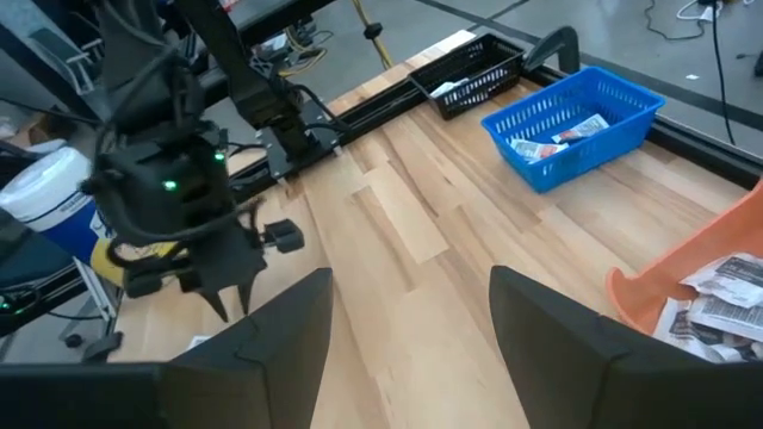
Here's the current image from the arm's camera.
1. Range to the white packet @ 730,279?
About 28.8 centimetres.
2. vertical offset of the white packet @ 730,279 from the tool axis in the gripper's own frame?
It's 9.0 centimetres down in the gripper's frame.
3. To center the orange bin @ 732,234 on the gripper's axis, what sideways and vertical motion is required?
The gripper should go 26.9 centimetres to the right and 6.3 centimetres down.
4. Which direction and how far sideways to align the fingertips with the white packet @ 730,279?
Around 25.5 centimetres to the right.
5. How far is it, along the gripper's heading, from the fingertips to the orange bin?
18.2 centimetres or so.
